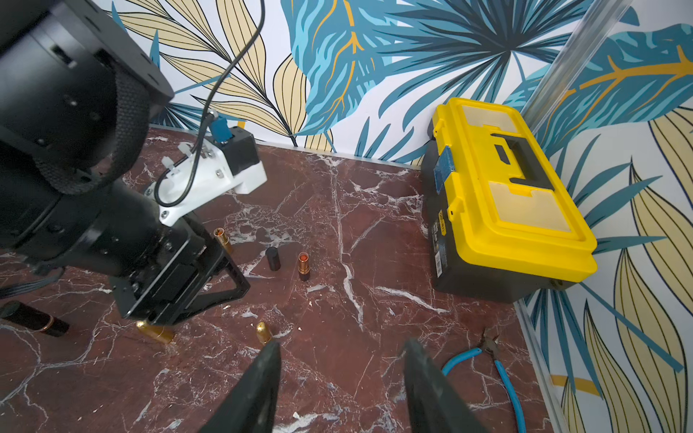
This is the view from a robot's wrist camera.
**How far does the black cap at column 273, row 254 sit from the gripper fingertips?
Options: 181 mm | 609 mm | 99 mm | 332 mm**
332 mm

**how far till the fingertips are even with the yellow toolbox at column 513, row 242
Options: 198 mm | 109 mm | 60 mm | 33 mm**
198 mm

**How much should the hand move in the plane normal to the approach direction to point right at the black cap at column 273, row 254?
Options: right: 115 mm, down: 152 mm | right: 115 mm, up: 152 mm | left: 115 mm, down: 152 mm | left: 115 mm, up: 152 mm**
left: 115 mm, down: 152 mm

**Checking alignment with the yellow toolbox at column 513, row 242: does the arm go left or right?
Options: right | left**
right

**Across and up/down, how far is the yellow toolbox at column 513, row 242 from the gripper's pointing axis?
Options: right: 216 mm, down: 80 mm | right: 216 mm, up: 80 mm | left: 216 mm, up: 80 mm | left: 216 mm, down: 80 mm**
right: 216 mm, down: 80 mm

